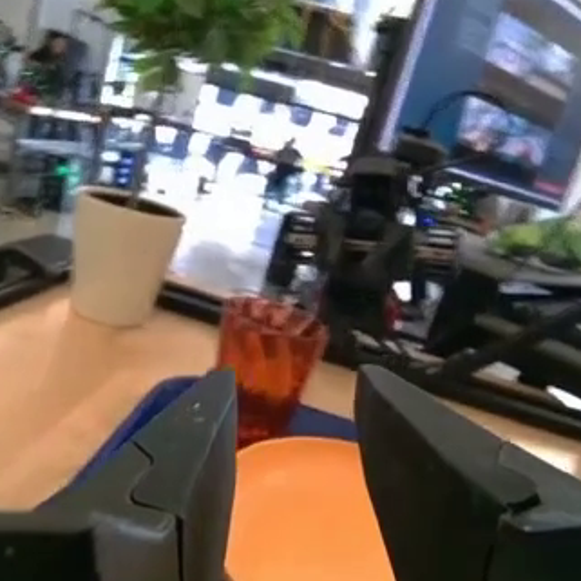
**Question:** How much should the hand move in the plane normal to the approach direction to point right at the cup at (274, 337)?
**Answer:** 1.6 centimeters to the right / 13.3 centimeters down

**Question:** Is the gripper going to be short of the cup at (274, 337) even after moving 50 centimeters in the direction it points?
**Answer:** no

